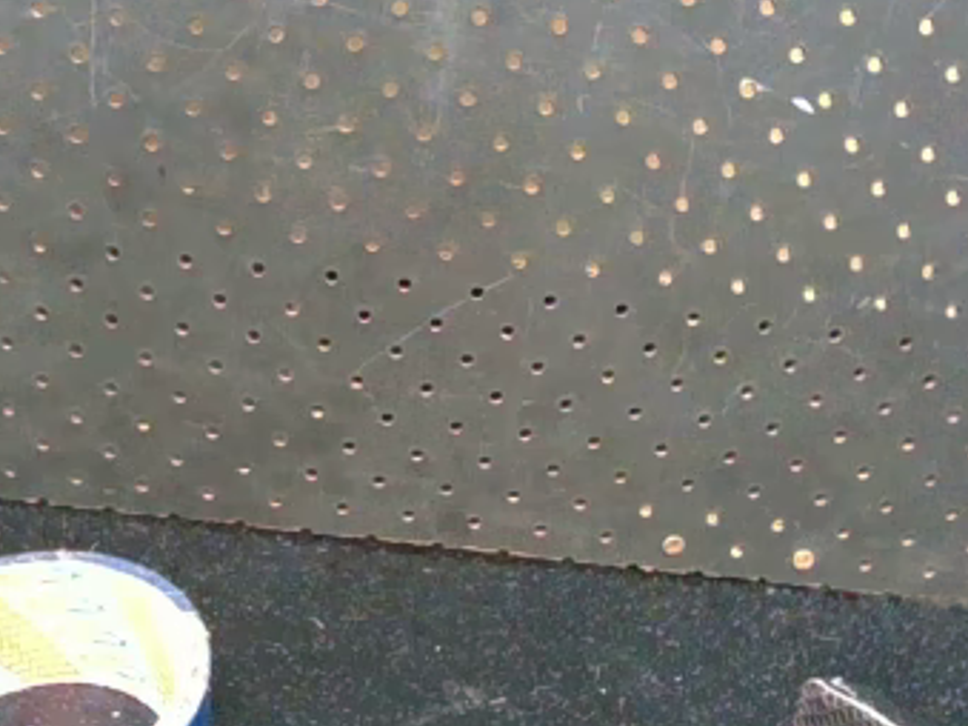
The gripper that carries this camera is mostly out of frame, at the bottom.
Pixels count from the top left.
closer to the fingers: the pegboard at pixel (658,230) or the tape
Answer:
The tape, it's closer.
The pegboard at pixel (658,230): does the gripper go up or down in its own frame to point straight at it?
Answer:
The gripper should go down.
